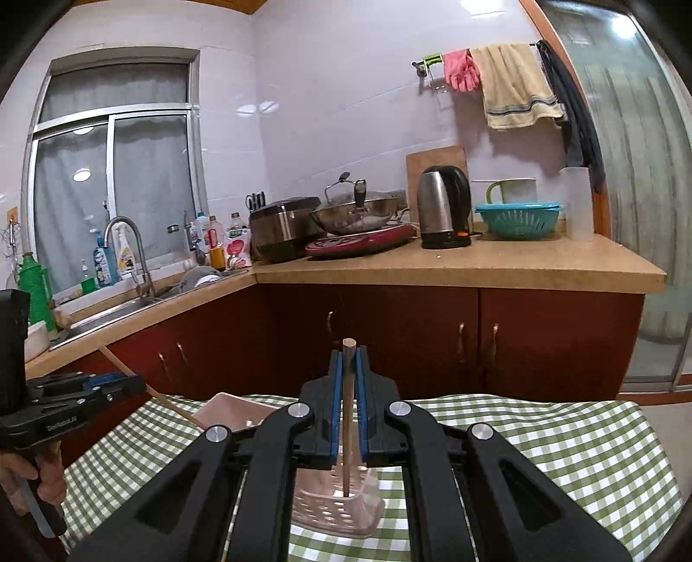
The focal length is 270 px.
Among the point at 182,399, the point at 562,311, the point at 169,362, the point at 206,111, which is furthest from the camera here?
the point at 206,111

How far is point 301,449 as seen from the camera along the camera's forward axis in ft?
0.20

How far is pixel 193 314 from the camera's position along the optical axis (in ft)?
2.35

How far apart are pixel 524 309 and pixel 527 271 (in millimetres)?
78

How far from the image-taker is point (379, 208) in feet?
2.67

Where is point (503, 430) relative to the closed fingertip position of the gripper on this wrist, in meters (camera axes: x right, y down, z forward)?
(0.219, 0.161, 0.163)

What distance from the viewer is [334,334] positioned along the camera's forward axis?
747 mm

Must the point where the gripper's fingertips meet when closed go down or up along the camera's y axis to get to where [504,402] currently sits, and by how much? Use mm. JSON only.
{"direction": "down", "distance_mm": 150}

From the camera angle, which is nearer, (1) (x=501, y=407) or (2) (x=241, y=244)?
(1) (x=501, y=407)

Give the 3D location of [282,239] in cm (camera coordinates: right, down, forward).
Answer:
(-24.5, -19.7, 96.6)

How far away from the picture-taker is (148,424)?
15.60 inches

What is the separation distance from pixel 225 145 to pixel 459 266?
58.93 inches

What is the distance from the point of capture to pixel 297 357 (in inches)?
35.58

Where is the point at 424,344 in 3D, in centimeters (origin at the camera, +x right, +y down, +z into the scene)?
(17.3, 11.9, 57.9)

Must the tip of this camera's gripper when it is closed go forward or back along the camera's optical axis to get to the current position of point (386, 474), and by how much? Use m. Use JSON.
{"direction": "forward", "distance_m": 0.149}

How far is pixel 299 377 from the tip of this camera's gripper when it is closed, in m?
0.87

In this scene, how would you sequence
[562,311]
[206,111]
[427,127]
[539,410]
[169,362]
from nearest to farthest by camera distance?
[539,410] → [562,311] → [169,362] → [427,127] → [206,111]

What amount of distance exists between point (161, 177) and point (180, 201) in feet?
0.67

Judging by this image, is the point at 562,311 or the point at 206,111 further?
the point at 206,111

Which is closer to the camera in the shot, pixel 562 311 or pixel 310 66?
pixel 562 311

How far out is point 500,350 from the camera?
0.47 metres

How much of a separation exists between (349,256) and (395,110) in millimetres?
727

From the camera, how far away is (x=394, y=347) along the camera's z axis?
634 mm

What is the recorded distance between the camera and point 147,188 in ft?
3.61

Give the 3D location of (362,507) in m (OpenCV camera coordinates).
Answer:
(0.013, 0.189, 0.176)

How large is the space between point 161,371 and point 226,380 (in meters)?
0.24

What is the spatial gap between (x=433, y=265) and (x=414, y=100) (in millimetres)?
843
